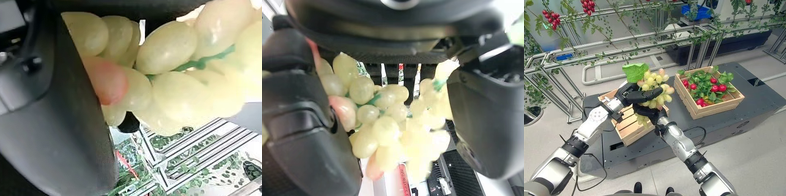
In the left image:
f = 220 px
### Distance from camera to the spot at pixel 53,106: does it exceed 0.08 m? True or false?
False.

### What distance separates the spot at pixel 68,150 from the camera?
0.069 m.

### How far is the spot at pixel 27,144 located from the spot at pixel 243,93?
0.099 m.

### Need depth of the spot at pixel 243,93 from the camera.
0.114 m.

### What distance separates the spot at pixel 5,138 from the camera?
0.059 m.

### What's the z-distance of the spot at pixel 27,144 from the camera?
0.061 m.

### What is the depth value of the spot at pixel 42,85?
0.053 m.

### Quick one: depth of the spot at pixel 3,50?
0.049 m.

